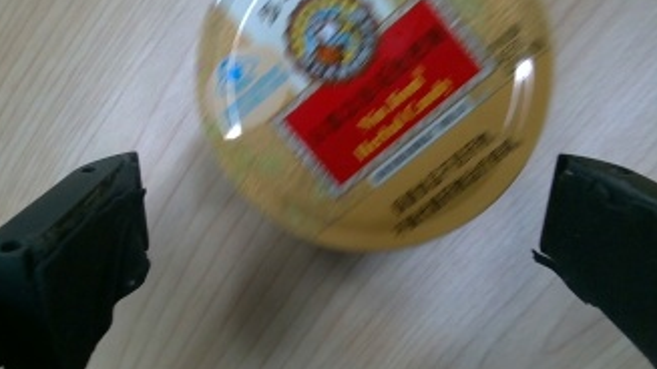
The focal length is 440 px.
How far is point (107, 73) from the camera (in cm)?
10.9
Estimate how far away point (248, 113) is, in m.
0.086
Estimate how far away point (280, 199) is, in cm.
8.9
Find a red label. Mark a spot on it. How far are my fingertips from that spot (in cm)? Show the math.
Where the fingertips would meet: at (339, 189), depth ≈ 11.2 cm
Red label: at (360, 113), depth ≈ 8.4 cm
Forward = object depth - fingertip depth = 8.4 - 11.2 = -2.8 cm
Right of the fingertips ≈ 0.2 cm
Down from the fingertips ≈ -1.6 cm
Straight-line distance = √(forward² + right² + down²) = √((-2.8)² + 0.2² + (-1.6)²) = 3.2 cm
